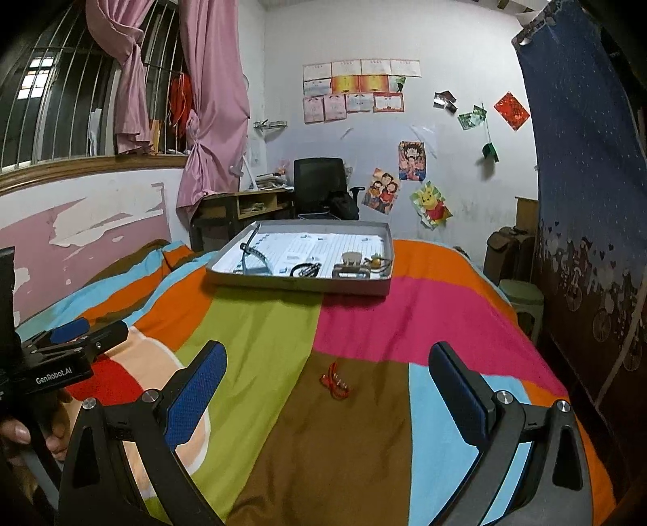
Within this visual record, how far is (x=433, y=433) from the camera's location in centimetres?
20.1

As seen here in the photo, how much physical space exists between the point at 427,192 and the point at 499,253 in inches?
43.45

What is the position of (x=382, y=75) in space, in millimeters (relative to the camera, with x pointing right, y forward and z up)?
(544, 1760, 1866)

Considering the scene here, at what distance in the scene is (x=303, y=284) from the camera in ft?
1.330

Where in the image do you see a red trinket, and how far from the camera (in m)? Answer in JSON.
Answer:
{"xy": [335, 380], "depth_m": 0.302}

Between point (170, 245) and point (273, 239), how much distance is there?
839 millimetres

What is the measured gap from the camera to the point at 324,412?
0.256m

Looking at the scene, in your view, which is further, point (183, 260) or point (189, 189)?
point (189, 189)

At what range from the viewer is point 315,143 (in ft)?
7.033

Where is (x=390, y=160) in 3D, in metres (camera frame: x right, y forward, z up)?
(0.594, 2.040, 1.017)

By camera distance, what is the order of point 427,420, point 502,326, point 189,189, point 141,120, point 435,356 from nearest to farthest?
1. point 435,356
2. point 427,420
3. point 502,326
4. point 141,120
5. point 189,189

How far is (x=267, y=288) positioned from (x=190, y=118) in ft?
4.972

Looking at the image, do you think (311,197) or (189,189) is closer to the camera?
(189,189)

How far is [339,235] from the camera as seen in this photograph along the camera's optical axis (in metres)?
0.599

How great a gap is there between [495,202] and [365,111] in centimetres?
149.6

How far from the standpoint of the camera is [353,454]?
197 millimetres

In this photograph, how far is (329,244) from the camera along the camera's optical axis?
55.8 cm

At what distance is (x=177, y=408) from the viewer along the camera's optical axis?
62mm
